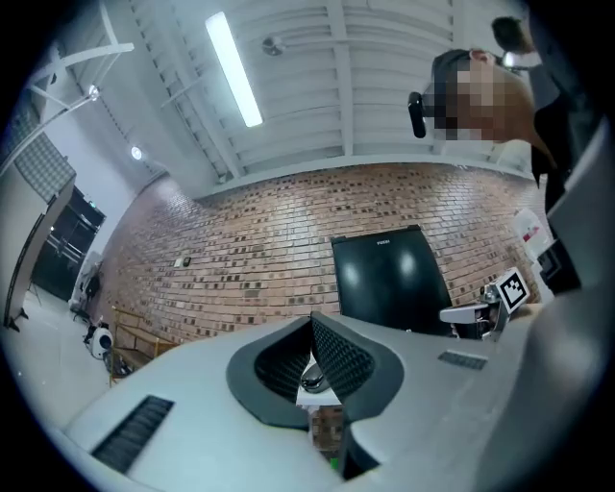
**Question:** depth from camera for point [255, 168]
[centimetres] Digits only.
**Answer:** 195

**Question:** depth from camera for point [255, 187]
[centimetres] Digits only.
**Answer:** 160

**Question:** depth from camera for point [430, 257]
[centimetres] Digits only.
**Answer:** 49

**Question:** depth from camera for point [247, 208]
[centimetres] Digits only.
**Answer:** 142

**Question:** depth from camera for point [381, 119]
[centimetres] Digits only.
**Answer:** 140

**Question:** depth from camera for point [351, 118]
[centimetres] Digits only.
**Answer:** 134

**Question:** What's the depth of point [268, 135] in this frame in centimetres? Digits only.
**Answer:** 156

